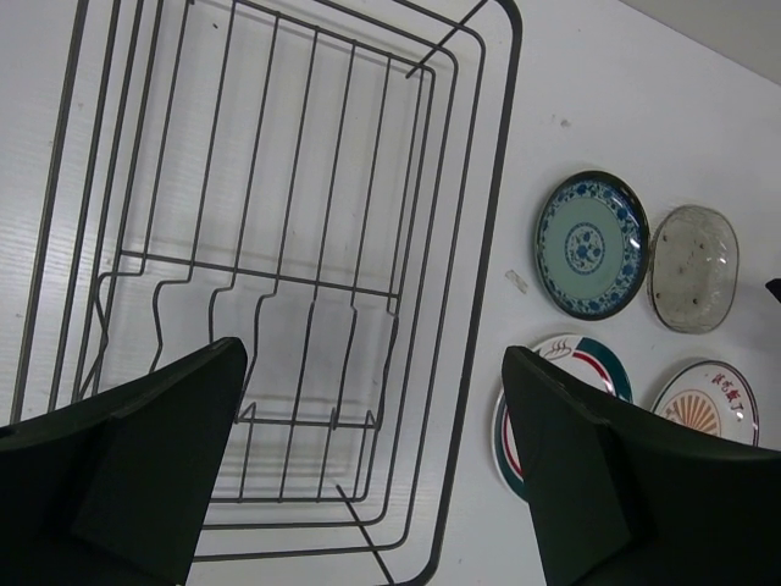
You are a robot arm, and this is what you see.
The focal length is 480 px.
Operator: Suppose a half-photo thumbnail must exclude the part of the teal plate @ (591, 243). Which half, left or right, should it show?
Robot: left
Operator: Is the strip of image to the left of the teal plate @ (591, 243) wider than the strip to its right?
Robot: yes
